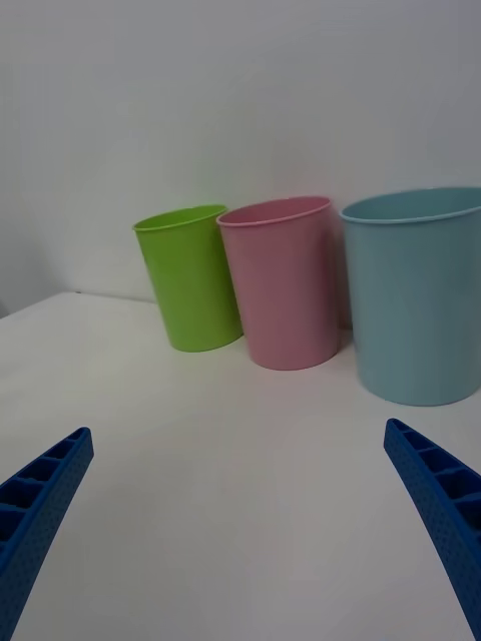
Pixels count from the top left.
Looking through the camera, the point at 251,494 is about 389 millimeters away.
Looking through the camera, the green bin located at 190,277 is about 625 millimeters away.
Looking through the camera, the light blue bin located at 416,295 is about 405 millimeters away.
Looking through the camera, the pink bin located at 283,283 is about 521 millimeters away.
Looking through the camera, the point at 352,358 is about 582 millimeters away.
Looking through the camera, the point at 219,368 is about 625 millimeters away.
